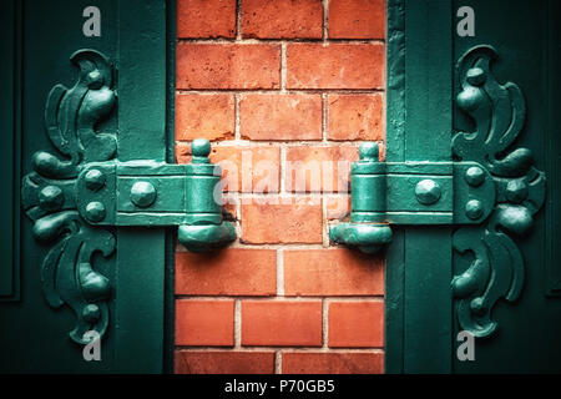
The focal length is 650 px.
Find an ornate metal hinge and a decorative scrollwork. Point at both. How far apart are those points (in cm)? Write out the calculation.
Ornate metal hinge: at (107, 195), depth ≈ 104.5 cm
Decorative scrollwork: at (60, 195), depth ≈ 105.1 cm
Difference in the image plane ≈ 7.8 cm
Depth difference = 105.1 - 104.5 = 0.6 cm
Distance = √(difference in the image plane² + depth difference²) = √(7.8² + 0.6²) = 7.8 cm
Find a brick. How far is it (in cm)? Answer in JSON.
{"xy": [242, 166], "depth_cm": 105.3}
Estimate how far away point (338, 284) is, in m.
1.056
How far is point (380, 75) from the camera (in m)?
1.057
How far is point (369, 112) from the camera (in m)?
1.058
